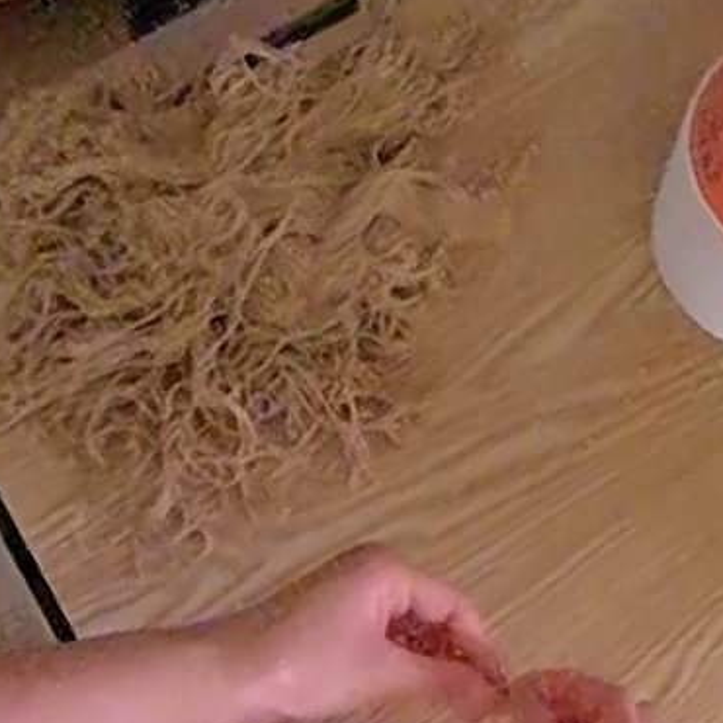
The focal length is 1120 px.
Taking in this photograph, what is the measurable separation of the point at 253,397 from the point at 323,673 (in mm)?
250

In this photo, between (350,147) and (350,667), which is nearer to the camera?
(350,667)

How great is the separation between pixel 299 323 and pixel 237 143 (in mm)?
114

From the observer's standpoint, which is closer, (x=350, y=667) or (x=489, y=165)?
(x=350, y=667)

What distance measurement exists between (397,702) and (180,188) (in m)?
0.344

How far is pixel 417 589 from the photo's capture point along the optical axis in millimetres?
476

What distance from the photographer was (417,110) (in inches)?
27.74

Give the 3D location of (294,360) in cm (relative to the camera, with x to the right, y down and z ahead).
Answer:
(-3.9, -0.1, 66.5)

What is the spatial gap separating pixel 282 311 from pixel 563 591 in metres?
0.226

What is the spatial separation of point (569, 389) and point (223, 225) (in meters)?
0.226

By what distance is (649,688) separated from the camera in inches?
24.06

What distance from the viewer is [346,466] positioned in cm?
65.5

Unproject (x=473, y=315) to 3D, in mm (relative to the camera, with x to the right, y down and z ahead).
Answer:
(68, -29, 681)

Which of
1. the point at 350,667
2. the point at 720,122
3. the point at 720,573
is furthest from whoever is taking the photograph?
the point at 720,573

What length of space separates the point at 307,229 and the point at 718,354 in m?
0.261

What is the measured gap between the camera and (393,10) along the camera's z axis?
2.492ft

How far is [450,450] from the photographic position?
2.155ft

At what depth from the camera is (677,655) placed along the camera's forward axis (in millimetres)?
614

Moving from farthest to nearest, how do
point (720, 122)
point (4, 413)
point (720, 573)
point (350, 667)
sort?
point (4, 413), point (720, 573), point (720, 122), point (350, 667)

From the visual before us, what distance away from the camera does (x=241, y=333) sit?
661 mm

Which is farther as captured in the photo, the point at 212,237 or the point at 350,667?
the point at 212,237

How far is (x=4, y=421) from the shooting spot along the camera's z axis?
0.687m

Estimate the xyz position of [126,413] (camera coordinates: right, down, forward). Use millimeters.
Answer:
(-137, 29, 669)
